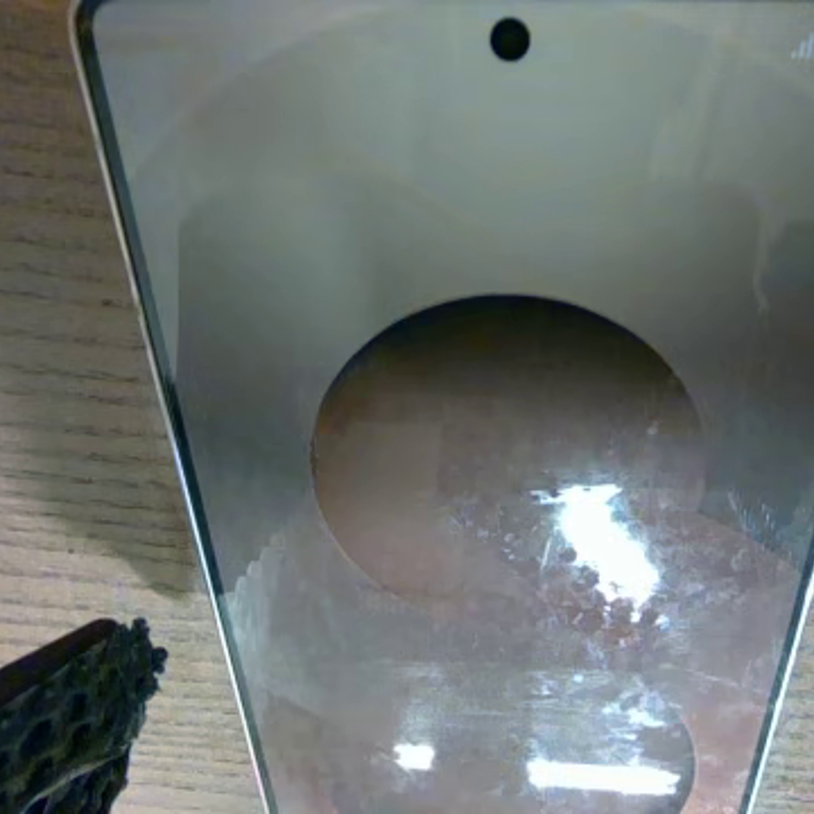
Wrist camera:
Q: I want to touch the phone. How should I move, in my own frame? Roughly is fine.
A: Right by 0 centimetres, up by 6 centimetres, forward by 1 centimetre.
